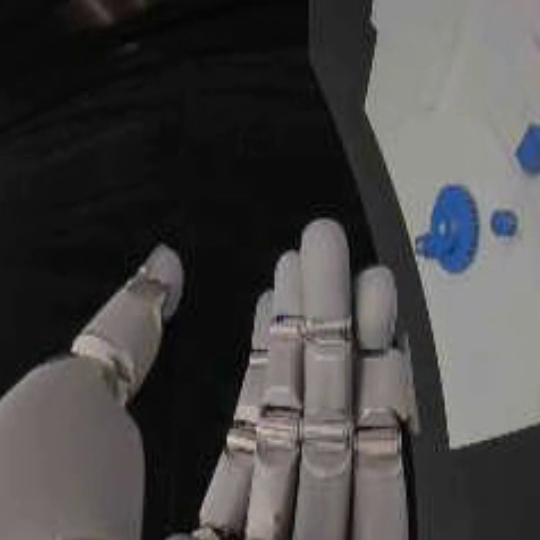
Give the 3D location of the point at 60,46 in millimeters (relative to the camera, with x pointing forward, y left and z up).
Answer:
(1113, 865, 892)

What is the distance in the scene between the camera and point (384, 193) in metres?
0.453

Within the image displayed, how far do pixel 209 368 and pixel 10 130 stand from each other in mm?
1522

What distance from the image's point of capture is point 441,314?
0.305m

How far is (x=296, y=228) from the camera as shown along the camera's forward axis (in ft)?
2.744

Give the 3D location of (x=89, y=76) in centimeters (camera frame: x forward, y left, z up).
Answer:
(122.1, 76.7, 77.7)

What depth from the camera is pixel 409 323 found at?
1.309ft

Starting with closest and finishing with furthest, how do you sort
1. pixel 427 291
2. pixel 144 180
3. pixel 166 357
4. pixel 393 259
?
pixel 427 291, pixel 393 259, pixel 166 357, pixel 144 180

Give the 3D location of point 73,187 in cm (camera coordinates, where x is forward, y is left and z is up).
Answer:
(96.2, 67.3, 27.2)

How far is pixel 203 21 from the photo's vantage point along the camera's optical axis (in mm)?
1195

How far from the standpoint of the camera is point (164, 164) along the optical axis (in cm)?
96.7

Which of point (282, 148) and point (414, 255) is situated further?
point (282, 148)

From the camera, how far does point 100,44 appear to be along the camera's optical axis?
116.7cm

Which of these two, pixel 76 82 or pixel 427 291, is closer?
pixel 427 291

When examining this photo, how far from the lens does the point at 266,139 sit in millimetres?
994

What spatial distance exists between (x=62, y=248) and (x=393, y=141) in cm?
92.9

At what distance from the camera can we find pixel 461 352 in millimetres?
265

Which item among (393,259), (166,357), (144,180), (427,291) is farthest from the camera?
(144,180)

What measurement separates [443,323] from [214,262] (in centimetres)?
60.0

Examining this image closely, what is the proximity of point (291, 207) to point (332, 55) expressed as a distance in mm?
359

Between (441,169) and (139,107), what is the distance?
1.144 m

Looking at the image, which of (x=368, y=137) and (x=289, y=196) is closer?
(x=368, y=137)

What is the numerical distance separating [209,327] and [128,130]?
2.421 feet
